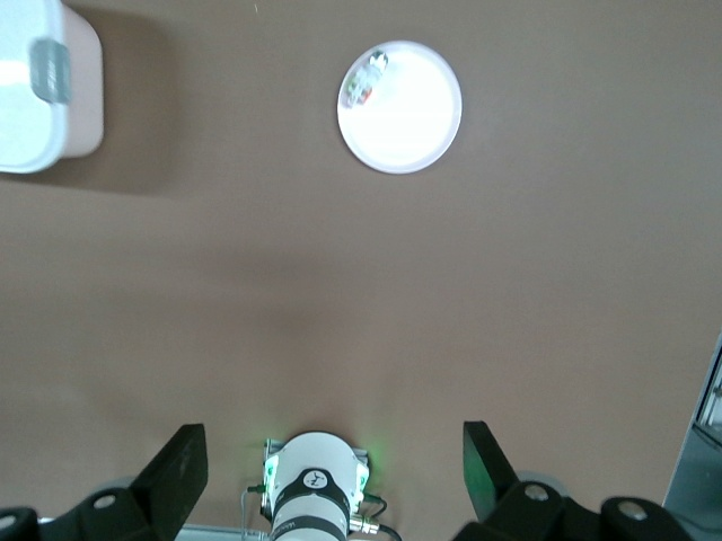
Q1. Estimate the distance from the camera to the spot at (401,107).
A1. Roughly 0.659 meters

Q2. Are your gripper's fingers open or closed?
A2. Open, spread apart

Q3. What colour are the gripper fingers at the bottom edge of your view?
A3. The gripper fingers are black.

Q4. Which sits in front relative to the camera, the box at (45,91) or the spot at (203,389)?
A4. The box at (45,91)

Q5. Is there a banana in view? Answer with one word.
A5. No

